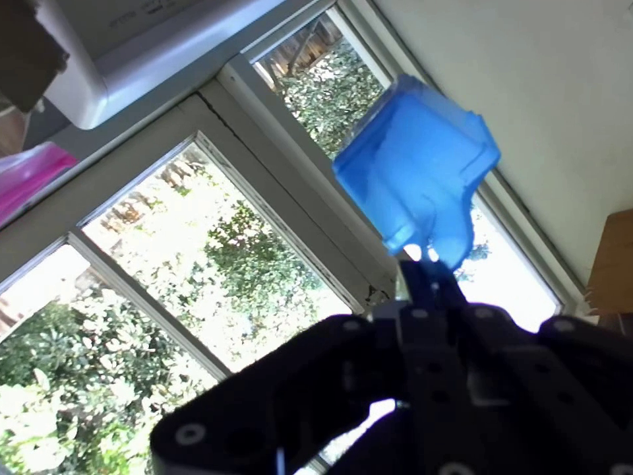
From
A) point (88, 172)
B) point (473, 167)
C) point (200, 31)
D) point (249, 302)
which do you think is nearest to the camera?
point (473, 167)

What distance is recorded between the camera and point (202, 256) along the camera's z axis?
0.765 metres

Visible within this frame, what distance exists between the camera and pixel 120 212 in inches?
27.71

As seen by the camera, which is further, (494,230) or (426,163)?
(494,230)

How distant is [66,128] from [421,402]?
63.8 centimetres

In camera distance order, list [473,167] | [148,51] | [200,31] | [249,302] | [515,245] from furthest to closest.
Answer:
[515,245] > [249,302] > [200,31] > [148,51] > [473,167]

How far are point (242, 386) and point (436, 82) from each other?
1.038 meters

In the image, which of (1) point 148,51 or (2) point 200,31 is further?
(2) point 200,31

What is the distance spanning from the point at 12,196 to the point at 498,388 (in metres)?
0.235

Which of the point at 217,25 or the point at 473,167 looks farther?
the point at 217,25

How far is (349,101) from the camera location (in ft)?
3.411

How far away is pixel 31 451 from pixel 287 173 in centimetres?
52.5

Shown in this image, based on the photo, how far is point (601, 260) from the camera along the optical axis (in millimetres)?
921

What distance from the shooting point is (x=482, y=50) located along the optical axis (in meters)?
0.936

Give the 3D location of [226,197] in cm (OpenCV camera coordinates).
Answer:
(-14.8, -6.6, 80.5)

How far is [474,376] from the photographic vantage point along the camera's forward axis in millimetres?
113

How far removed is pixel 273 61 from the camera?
3.051 feet

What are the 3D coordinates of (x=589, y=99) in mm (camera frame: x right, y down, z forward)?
(510, -257, 888)

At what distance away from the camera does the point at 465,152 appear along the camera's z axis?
14.8 centimetres

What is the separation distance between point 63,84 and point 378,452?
440 mm

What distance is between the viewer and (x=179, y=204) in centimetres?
75.9

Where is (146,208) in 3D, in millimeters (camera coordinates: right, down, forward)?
(-252, -43, 729)

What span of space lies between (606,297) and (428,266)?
84.1 centimetres
